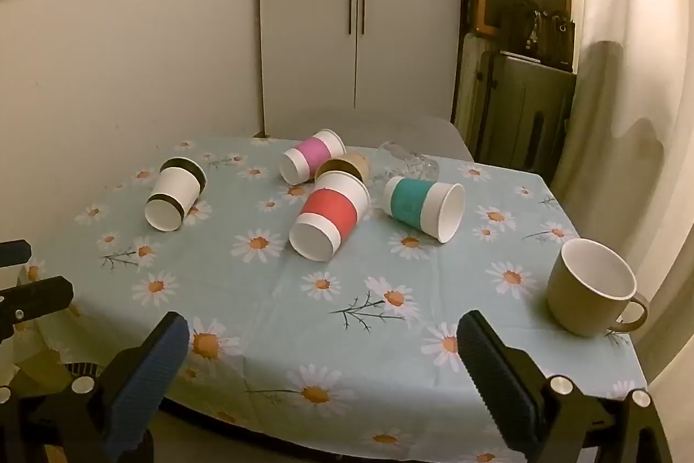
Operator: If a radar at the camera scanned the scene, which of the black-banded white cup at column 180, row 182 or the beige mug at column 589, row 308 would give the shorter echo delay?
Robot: the beige mug
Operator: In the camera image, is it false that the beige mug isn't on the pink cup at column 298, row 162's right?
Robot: yes
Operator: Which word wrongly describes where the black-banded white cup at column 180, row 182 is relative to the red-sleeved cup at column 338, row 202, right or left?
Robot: right
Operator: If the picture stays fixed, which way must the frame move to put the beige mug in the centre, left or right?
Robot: right
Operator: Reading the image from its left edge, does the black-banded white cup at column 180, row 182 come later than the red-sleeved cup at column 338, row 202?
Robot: no
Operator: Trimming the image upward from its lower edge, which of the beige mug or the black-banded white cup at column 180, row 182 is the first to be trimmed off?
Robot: the beige mug
